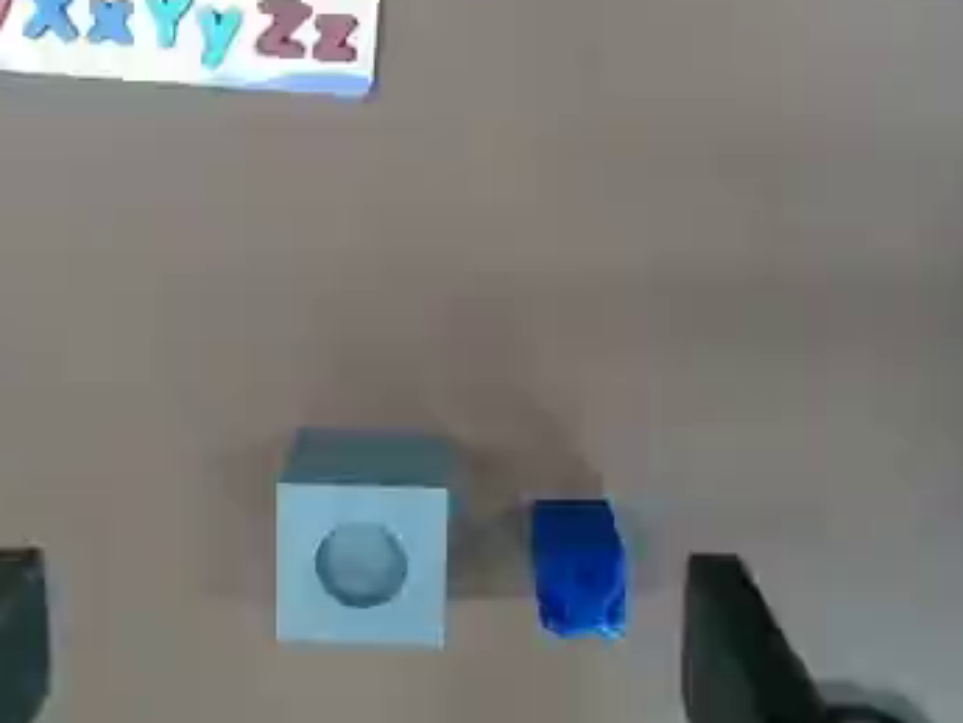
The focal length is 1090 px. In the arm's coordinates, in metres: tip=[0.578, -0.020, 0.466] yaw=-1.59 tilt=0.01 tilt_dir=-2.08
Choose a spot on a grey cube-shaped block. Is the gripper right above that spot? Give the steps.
Grey cube-shaped block: at (358, 495)
Going straight down, the gripper lands at: (420, 199)
Gap right in the picture: about -0.031 m
Gap up in the picture: about -0.148 m
Picture right, in the arm's axes = (cos(yaw), sin(yaw)) = (cos(-1.59), sin(-1.59)) = (-0.019, -1.000)
Picture up, in the arm's axes = (-sin(yaw), cos(yaw)) = (1.000, -0.019)
Move = gap right * picture right + gap up * picture up = -0.031 * (-0.019, -1.000) + (-0.148) * (1.000, -0.019) = (-0.147, 0.034) m
Target = tip + move = (0.578, -0.020) + (-0.147, 0.034) = (0.431, 0.014) m
Length of the move = sqrt((-0.147)^2 + 0.034^2) = 0.151 m
Lined up (within 0.02 m)? 0.151 >= 0.02, so no
